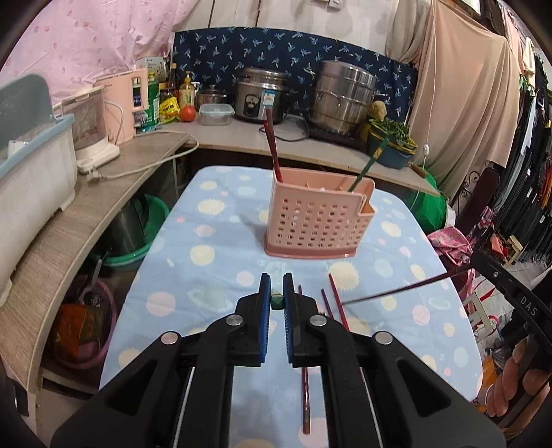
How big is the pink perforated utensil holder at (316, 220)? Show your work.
Actual size ≈ 15.9 cm
Edges: (315, 258), (326, 172)
Size in pixels = √((326 − 315)² + (258 − 172)²) = 87 px
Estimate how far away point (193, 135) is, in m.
0.692
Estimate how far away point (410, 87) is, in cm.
87.5
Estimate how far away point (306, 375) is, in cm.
22.7
